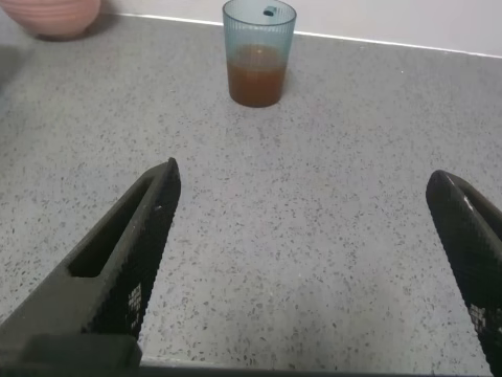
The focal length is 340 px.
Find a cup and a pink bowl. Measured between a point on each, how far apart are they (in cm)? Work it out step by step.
Cup: at (263, 35), depth ≈ 36.5 cm
Pink bowl: at (56, 19), depth ≈ 48.0 cm
Gap across the image ≈ 30.8 cm
Depth gap = 48.0 - 36.5 = 11.5 cm
Straight-line distance = sqrt(gap across the image^2 + depth gap^2) = sqrt(30.8^2 + 11.5^2) = 32.9 cm
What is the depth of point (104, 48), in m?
0.516
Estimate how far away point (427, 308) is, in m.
0.272
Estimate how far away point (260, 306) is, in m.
0.262
